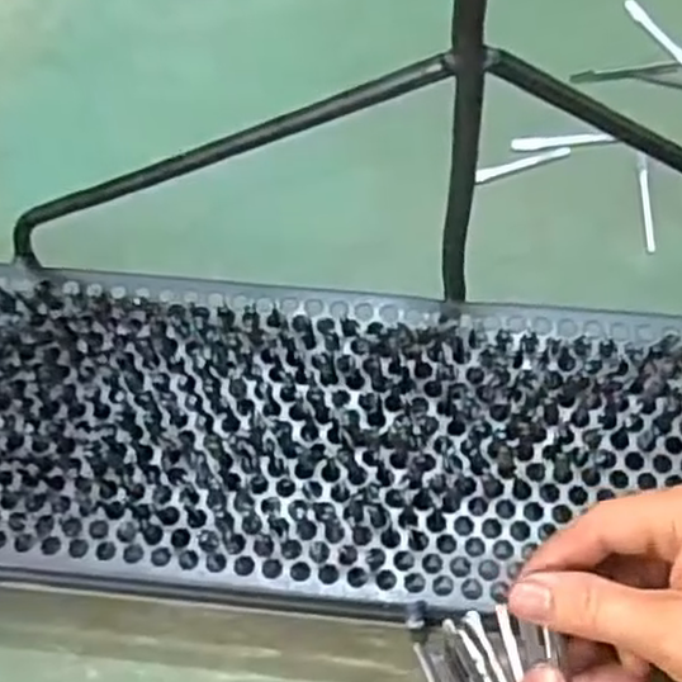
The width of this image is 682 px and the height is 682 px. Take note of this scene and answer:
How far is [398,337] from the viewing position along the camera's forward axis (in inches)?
16.28

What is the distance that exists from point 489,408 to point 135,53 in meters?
0.35

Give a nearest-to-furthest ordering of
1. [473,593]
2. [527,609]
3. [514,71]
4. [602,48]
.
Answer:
[514,71]
[527,609]
[473,593]
[602,48]

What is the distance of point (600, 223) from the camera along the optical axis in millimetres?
528

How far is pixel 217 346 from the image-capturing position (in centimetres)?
41.6

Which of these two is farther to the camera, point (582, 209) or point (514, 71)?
point (582, 209)

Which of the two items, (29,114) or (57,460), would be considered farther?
(29,114)

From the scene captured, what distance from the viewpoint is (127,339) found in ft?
1.37

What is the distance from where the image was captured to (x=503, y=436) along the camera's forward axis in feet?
1.27

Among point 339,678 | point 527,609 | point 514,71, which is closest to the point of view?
point 514,71

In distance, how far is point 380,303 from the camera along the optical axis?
0.42m

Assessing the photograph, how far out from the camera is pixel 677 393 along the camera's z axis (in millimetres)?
388

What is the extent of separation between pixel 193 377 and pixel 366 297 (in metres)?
0.09

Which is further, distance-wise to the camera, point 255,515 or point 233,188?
point 233,188

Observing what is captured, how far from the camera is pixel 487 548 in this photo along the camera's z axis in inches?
14.56

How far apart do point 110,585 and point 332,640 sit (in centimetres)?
10.9

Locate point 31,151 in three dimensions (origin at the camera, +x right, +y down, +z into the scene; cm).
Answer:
(-18.8, -11.4, 56.7)

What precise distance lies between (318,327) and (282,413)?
45 millimetres

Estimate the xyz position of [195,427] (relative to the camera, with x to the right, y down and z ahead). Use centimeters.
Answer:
(-6.3, 3.9, 40.1)

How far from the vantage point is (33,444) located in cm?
40.0

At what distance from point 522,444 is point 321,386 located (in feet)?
0.30

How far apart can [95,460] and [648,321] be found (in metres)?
0.25

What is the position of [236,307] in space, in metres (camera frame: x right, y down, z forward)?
(-0.048, -0.015, 0.425)
